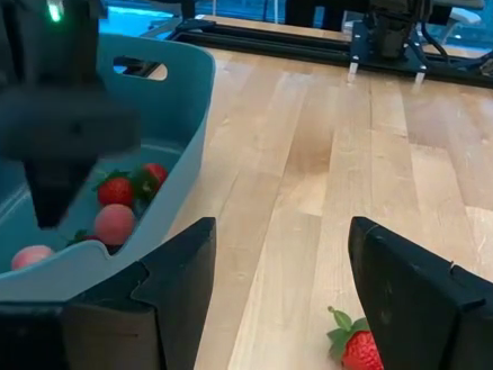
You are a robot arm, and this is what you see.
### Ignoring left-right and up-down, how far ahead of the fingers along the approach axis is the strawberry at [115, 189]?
Looking down the gripper's axis, the fingertips are behind the strawberry at [115, 189] by 0.200 m.

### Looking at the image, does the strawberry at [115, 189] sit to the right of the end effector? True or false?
false

